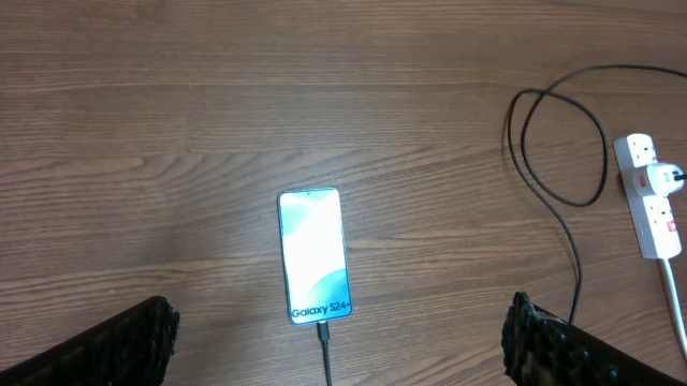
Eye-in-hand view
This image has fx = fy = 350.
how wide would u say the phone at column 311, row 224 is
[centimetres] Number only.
7.4
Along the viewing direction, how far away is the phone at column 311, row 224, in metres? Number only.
0.428
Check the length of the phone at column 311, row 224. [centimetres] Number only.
15.8
